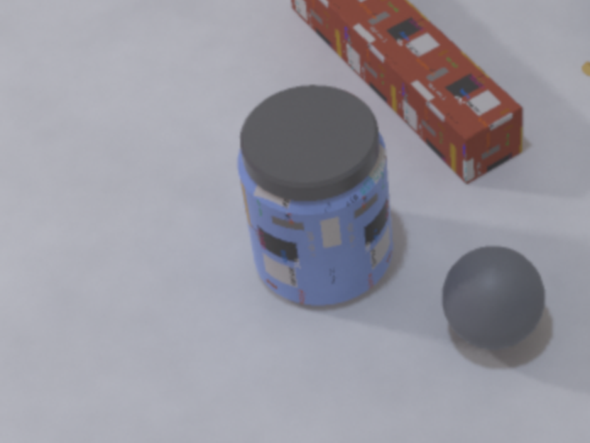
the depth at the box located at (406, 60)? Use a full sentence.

From where the picture was taken, the box located at (406, 60) is about 988 mm away.

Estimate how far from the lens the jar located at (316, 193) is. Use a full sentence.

Relative to the camera, the jar located at (316, 193) sits at a depth of 851 mm.

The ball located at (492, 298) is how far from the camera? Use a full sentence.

From where the picture was taken, the ball located at (492, 298) is about 857 mm away.

